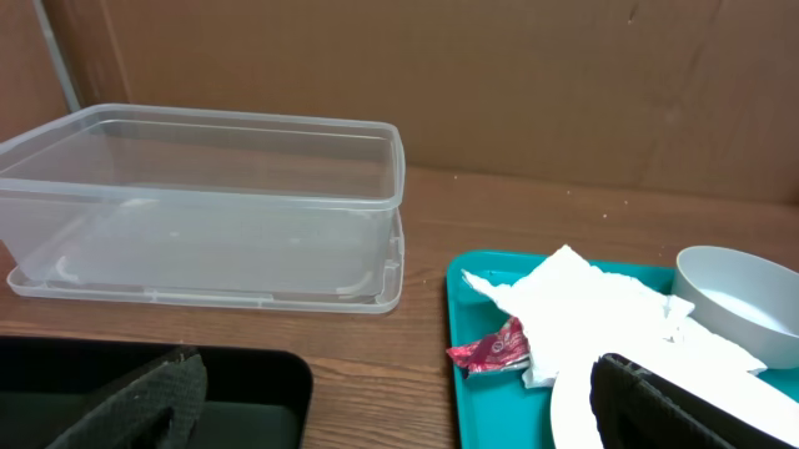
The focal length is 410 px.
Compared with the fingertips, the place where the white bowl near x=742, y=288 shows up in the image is higher.
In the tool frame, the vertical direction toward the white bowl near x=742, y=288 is down.
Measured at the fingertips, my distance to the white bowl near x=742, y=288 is 431 millimetres.
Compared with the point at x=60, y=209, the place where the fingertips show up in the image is lower.
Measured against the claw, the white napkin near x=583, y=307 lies right.
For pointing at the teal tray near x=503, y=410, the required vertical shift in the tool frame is down.
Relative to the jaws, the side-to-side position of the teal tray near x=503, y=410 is 68 millimetres right.
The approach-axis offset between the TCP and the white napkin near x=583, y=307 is 202 millimetres.
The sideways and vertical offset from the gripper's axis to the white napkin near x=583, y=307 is 152 millimetres right and 137 millimetres down.
